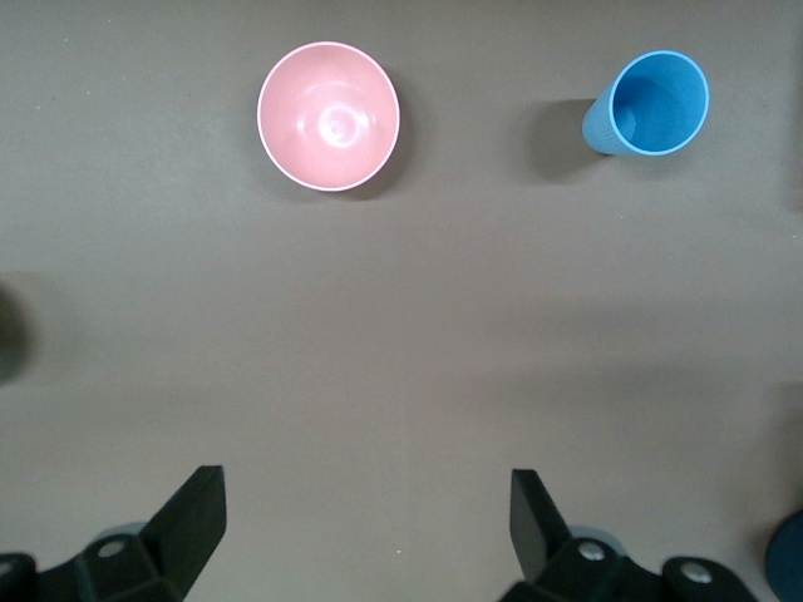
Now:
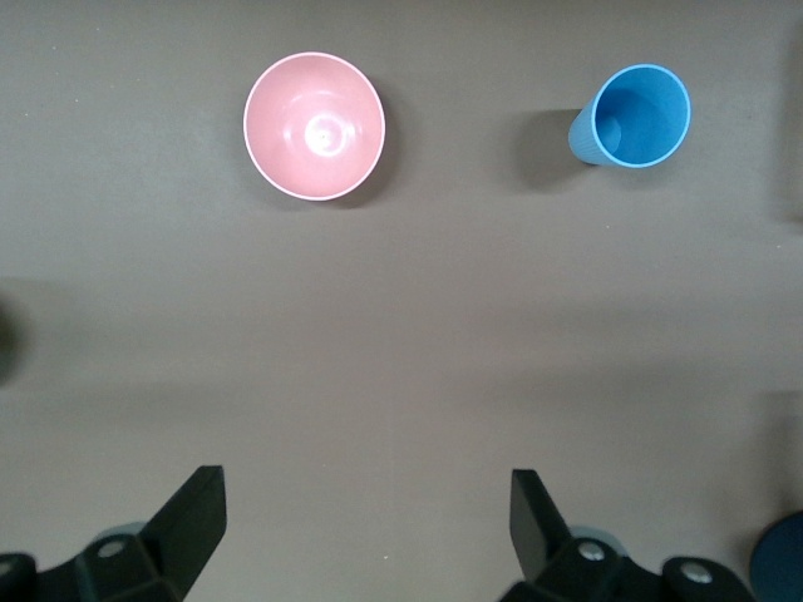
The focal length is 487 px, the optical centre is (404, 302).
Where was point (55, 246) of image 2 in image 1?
[66, 239]
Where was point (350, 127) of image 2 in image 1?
[364, 117]
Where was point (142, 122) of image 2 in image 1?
[154, 114]
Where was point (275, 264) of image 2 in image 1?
[287, 256]
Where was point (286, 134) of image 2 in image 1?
[299, 125]
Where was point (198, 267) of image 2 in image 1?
[210, 260]
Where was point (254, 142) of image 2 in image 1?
[267, 133]
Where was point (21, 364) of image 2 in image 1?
[32, 359]
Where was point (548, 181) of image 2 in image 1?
[563, 171]
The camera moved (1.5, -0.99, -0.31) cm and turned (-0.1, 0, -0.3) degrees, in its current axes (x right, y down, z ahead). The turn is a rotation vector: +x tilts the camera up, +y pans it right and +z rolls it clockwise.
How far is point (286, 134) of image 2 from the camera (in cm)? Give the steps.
Same point in image 1: (299, 125)
Lens distortion: small
Corrected for the turn = (299, 125) rotated by (0.1, 0, 0.3) degrees = (300, 123)
Disparity in x = 300 - 286 = 14 px
Pixels from centre = 300 - 404 = -104 px
Depth = (focal length × move right - pixels from centre × move ahead) / disparity = (487 × 1.5 - (-104) × (-0.31)) / 14 = (730.5 - 32.24) / 14 = 698.26 / 14 = 49.9 cm
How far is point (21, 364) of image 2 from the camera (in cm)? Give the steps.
Same point in image 1: (32, 359)
Lens distortion: small
Corrected for the turn = (32, 359) rotated by (0.1, 0, 0.3) degrees = (32, 356)
Disparity in x = 32 - 21 = 11 px
Pixels from centre = 32 - 404 = -372 px
Depth = (focal length × move right - pixels from centre × move ahead) / disparity = (487 × 1.5 - (-372) × (-0.31)) / 11 = (730.5 - 115.32) / 11 = 615.18 / 11 = 55.9 cm
